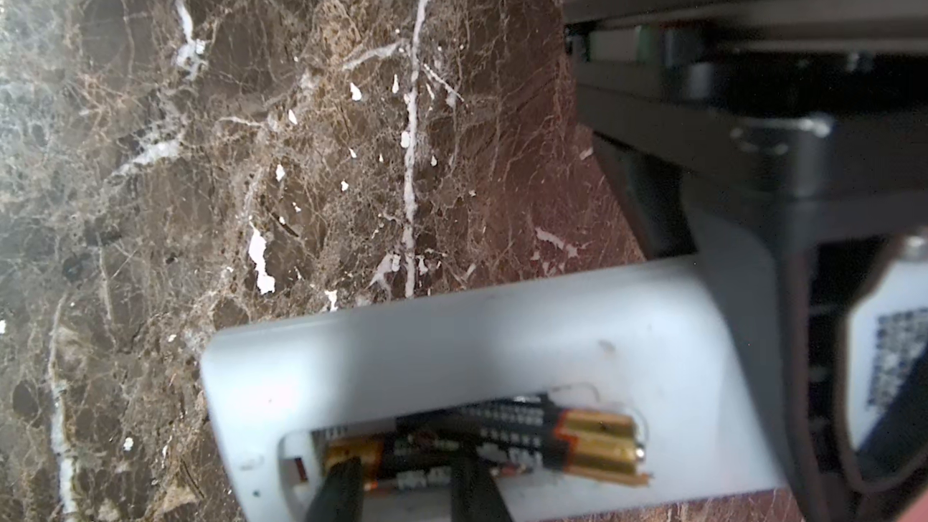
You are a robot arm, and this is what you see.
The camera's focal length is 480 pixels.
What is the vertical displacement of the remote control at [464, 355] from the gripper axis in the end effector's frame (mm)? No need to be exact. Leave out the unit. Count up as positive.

+27

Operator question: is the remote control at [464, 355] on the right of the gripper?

yes

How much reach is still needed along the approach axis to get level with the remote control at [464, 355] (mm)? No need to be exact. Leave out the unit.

5

